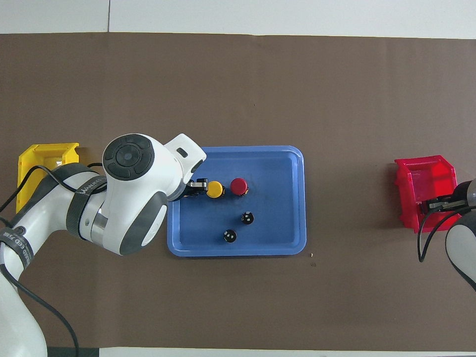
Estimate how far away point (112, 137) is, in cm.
87.3
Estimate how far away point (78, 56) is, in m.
0.887
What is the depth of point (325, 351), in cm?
81.3
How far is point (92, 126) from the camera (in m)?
0.875
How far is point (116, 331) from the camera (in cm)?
81.4
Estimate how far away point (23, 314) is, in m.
0.375
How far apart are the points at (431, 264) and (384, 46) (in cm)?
56.8
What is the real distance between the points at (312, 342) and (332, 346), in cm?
5.0
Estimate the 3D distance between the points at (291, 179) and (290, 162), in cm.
4.2
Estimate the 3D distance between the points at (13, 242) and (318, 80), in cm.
74.1
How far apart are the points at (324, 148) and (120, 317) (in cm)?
65.1
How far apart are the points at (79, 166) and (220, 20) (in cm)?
59.3
